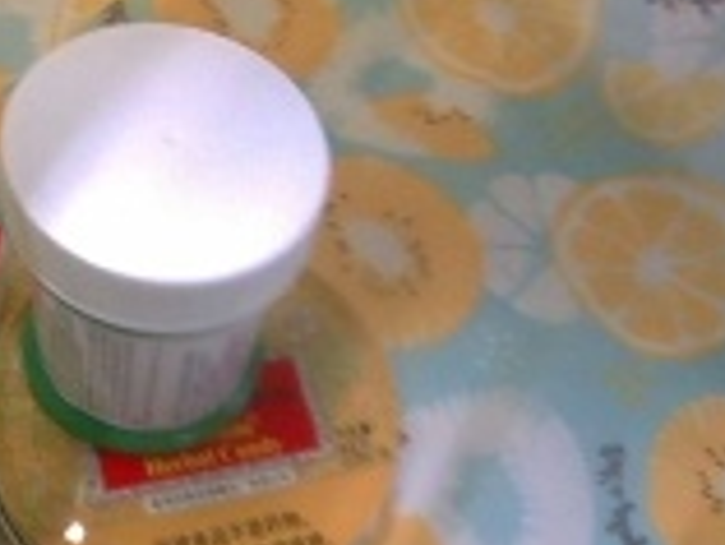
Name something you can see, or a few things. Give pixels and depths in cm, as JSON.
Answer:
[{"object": "white-lidded jar", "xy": [159, 182], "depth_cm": 12.3}, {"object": "round tin", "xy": [205, 528], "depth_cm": 15.4}]

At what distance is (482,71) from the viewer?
256 mm

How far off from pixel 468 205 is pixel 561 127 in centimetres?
3.7

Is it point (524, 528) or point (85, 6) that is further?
point (85, 6)

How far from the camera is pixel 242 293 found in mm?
122

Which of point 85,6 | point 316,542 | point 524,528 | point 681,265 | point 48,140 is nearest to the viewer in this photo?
point 48,140

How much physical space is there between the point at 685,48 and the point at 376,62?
0.243ft

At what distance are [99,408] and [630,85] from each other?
16.4 centimetres

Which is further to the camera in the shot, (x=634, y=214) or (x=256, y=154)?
(x=634, y=214)

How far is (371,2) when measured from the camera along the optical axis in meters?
0.260

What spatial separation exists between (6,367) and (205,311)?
2.23 inches

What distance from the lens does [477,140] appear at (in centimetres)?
24.4

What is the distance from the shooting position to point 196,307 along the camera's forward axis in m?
0.122

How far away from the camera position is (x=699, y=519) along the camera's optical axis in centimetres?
20.1

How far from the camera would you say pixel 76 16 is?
21.2 cm

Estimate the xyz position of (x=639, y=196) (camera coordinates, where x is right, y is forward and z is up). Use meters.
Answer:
(0.066, 0.244, 0.018)

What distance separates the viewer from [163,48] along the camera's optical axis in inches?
5.20

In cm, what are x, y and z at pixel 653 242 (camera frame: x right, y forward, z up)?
(6.8, 23.8, 0.6)
